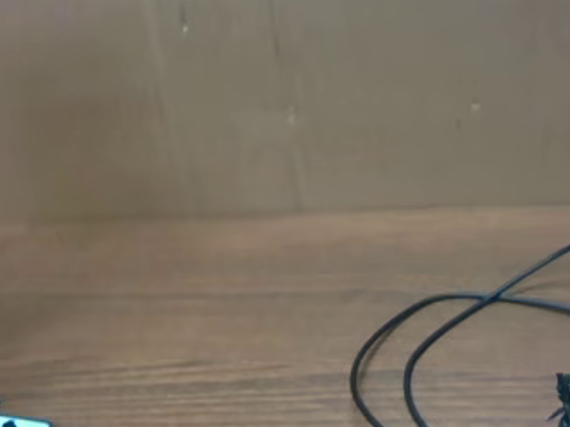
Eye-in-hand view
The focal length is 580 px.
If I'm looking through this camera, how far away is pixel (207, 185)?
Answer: 69.4 cm
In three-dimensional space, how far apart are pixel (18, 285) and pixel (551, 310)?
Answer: 53.2 cm
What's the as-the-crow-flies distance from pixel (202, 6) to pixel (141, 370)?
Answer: 37.1 cm
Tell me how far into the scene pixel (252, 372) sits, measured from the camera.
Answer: 44.8 cm
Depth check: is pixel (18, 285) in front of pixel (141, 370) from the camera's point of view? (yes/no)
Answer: no
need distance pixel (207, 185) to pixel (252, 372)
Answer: 30.0 cm
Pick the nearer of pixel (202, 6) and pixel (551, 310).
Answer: pixel (551, 310)
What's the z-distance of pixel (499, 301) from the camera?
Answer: 48.0 cm
